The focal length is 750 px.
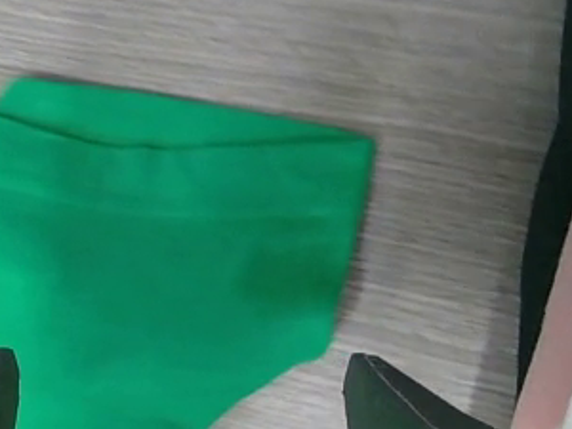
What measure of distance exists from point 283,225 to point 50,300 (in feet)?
0.232

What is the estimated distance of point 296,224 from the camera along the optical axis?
0.688ft

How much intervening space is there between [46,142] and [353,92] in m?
0.090

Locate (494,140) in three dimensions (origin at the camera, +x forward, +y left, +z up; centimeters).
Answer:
(20.1, -5.3, 1.9)

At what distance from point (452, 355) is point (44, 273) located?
0.118 m

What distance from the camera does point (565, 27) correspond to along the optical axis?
17.7 centimetres

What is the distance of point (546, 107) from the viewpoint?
0.648 feet

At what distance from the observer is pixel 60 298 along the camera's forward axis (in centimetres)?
21.0

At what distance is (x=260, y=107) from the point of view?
212 mm

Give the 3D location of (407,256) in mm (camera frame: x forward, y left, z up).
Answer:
(210, -33, -12)

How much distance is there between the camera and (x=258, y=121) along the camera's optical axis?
21.1 cm

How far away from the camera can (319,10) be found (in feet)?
0.674

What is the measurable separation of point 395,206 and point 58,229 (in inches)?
3.80

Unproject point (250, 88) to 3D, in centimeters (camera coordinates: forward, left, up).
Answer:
(21.2, 1.0, 3.5)

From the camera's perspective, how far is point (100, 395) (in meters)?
0.212

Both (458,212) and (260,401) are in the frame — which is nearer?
(458,212)

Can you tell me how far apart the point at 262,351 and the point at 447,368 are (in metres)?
0.052

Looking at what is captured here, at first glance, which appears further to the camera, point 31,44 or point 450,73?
point 31,44

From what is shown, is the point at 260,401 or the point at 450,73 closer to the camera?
the point at 450,73

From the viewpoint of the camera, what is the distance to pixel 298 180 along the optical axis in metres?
0.210
